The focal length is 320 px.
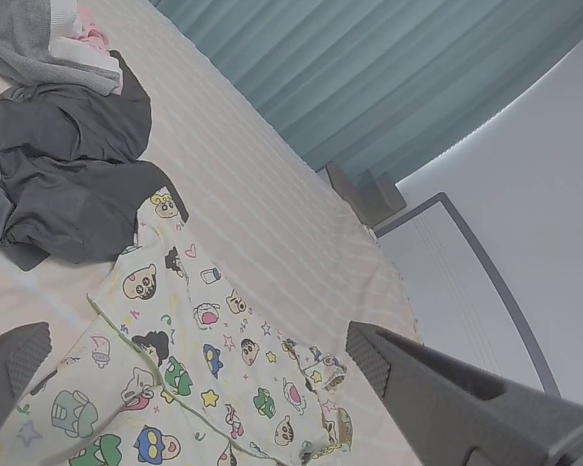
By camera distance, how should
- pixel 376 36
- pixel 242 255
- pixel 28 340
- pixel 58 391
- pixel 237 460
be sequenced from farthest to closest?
pixel 376 36 → pixel 242 255 → pixel 237 460 → pixel 58 391 → pixel 28 340

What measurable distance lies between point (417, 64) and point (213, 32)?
3.500 ft

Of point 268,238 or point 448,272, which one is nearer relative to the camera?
point 268,238

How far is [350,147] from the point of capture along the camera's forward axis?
5.981 feet

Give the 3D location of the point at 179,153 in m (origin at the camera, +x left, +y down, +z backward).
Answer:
(0.224, -0.160, -0.601)

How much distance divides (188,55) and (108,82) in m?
0.74

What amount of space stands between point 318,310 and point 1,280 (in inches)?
26.44

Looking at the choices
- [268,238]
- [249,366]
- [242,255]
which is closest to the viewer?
[249,366]

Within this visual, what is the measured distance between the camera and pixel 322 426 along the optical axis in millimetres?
543

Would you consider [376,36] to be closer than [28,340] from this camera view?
No

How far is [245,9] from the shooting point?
1251mm

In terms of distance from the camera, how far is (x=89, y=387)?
10.24 inches

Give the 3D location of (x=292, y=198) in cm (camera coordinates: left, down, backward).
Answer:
(-0.4, -11.1, -104.6)

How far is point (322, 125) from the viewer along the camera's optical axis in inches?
67.22

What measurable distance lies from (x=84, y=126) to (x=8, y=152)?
4.43 inches

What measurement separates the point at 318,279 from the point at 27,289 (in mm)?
727

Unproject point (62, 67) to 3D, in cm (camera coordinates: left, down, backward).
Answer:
(29.2, -21.3, -30.0)

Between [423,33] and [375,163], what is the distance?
2.534 feet

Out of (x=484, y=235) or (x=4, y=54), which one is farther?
(x=484, y=235)

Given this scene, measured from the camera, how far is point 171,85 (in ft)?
2.38

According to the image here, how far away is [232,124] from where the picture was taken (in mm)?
950

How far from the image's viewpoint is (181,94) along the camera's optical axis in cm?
74.7

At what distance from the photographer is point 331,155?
184.9 centimetres
